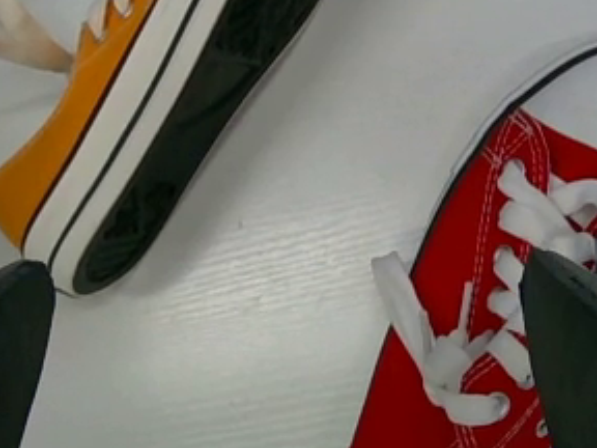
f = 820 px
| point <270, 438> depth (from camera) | 363 mm. |
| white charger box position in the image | Not found. |
